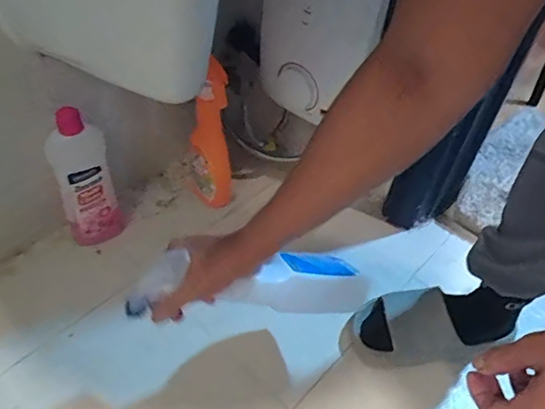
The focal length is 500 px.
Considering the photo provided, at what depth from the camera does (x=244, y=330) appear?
0.705 metres

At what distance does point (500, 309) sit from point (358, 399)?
0.230 m

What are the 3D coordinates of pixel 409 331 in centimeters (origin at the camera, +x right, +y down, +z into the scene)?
(18.7, 17.3, 68.3)

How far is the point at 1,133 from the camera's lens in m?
0.614

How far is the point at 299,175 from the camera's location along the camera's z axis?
41.6cm

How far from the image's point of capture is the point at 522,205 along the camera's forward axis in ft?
1.843

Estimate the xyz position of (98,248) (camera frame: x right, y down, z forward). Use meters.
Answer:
(-0.277, 0.070, 0.784)

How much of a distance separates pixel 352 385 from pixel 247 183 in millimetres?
406

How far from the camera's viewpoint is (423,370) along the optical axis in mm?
674

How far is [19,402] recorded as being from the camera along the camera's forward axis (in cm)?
61.5

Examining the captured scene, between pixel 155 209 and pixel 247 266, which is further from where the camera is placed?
pixel 155 209

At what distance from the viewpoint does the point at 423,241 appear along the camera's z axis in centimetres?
86.2

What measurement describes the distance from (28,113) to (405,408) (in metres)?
0.608

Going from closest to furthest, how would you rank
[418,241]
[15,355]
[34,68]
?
[34,68]
[15,355]
[418,241]

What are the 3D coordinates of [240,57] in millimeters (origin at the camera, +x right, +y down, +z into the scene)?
(-56, -257, 863)

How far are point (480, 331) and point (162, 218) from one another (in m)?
0.526

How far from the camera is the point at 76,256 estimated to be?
0.785 m

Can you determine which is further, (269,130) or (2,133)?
(269,130)

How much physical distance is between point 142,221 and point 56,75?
30.9cm

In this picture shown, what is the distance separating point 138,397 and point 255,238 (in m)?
0.327

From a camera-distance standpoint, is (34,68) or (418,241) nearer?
(34,68)

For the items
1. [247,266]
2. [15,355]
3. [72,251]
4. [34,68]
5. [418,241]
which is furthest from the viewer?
[418,241]

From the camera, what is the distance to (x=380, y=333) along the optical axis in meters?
0.690
